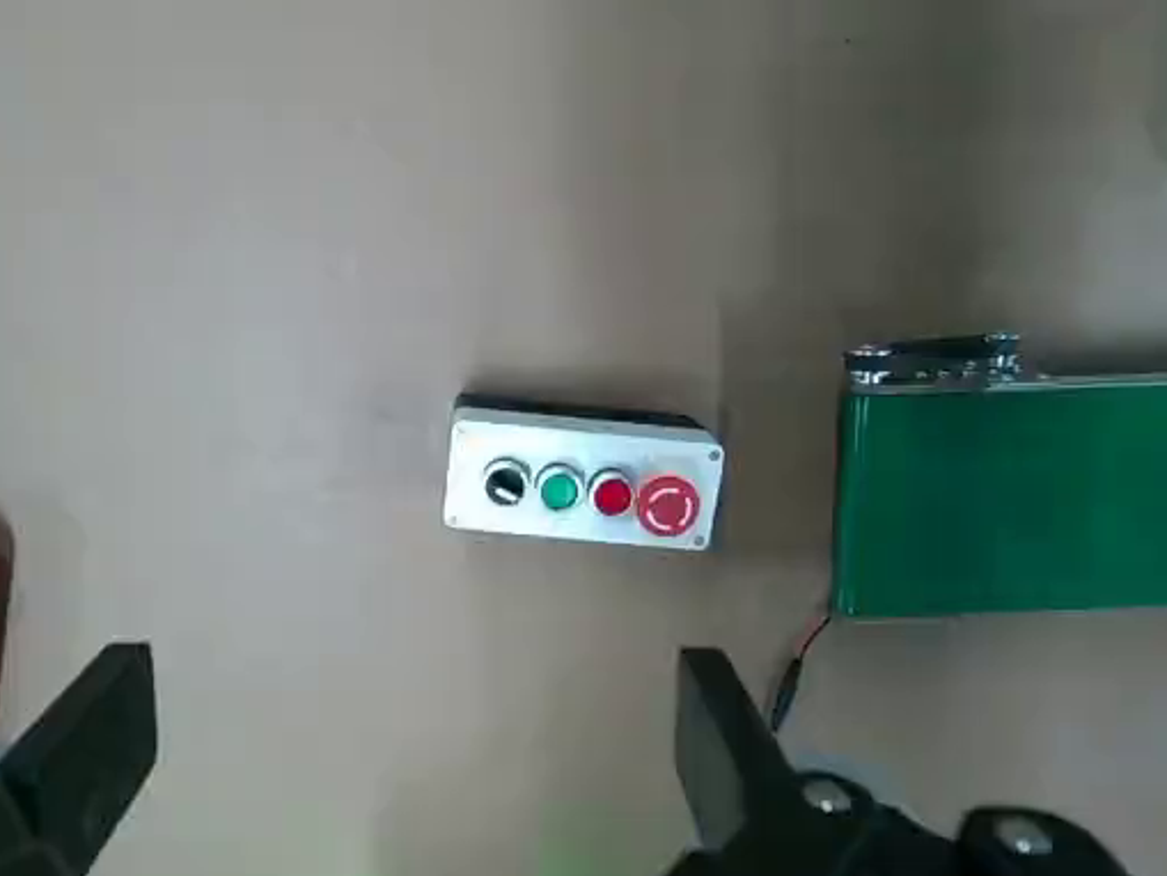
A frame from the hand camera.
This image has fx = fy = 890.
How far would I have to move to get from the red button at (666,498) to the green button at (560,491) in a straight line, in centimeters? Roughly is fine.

6 cm

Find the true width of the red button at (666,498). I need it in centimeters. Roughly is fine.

4 cm

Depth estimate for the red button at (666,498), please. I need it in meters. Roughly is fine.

0.54 m

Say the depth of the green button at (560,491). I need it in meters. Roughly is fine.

0.55 m

